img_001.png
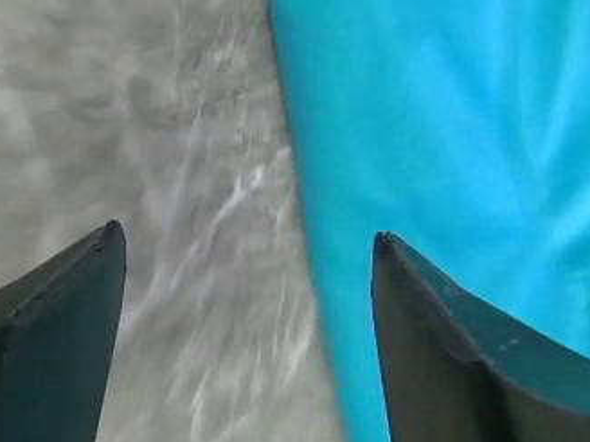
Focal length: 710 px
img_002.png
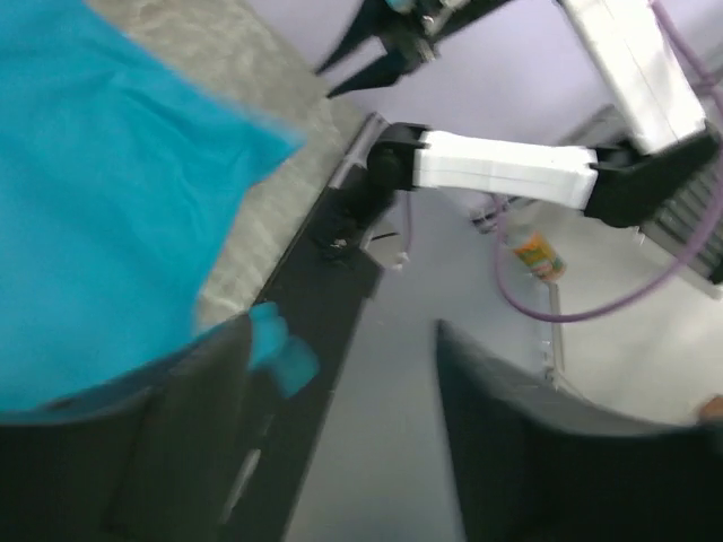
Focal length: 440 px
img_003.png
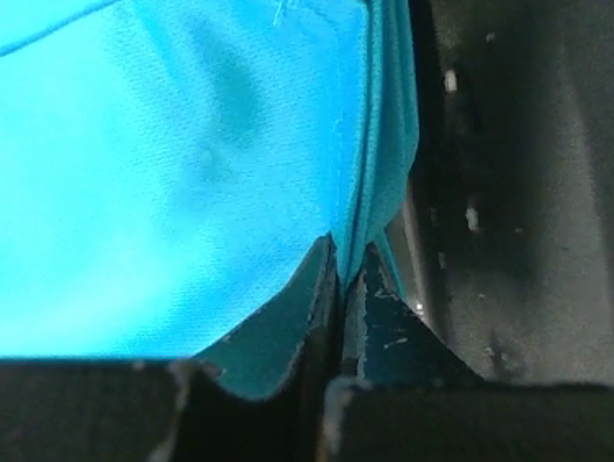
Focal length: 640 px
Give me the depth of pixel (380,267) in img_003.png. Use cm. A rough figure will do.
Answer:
The camera sees pixel (380,267) in img_003.png at a depth of 12 centimetres.
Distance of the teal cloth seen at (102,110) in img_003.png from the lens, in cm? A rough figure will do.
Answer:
Relative to the camera, the teal cloth seen at (102,110) in img_003.png sits at a depth of 17 centimetres.
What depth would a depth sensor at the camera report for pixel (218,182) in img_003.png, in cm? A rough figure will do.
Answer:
The camera sees pixel (218,182) in img_003.png at a depth of 17 centimetres.
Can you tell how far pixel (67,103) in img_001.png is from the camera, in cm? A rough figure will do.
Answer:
Seen from the camera, pixel (67,103) in img_001.png lies at a depth of 23 centimetres.
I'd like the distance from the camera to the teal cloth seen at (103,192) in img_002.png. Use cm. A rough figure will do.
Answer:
The distance from the camera to the teal cloth seen at (103,192) in img_002.png is 39 centimetres.
